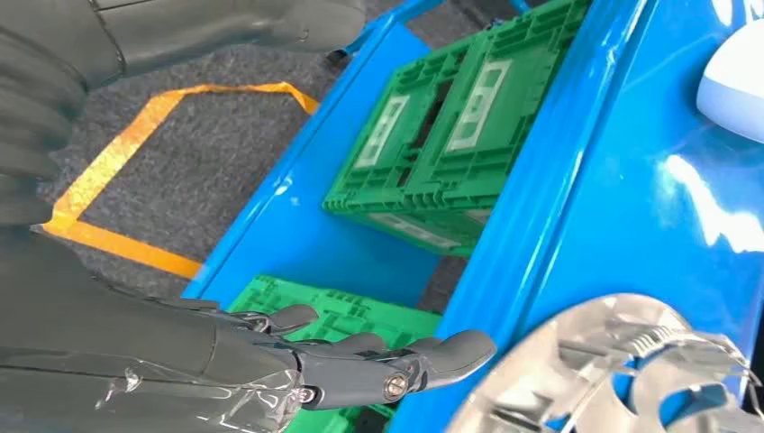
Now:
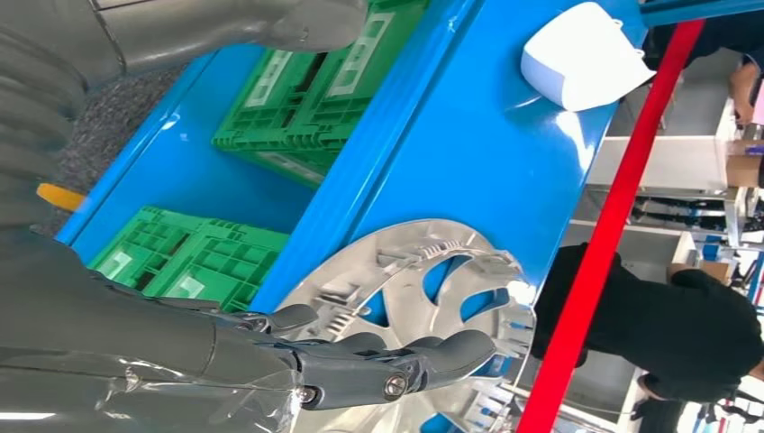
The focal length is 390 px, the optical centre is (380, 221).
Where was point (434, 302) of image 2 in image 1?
[631, 409]
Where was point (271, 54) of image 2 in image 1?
[379, 114]
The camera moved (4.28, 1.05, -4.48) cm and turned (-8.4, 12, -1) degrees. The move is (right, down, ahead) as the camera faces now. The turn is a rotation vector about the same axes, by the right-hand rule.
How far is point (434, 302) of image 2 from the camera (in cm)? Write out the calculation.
In image 1: (631, 409)
Lens distortion: small
With the camera's turn undone = (631, 409) rotated by (8.4, -12, 1) degrees = (516, 331)
Shift in x = 516 − 434 = 82 px
Pixels from centre = 516 − 380 = 136 px
Depth = (focal length × move right − pixels from centre × move ahead) ÷ shift = (390 × 4.28 − 136 × (-4.48)) ÷ 82 = (1669.2 − (-609.28)) ÷ 82 = 2278.48 ÷ 82 = 27.8 cm
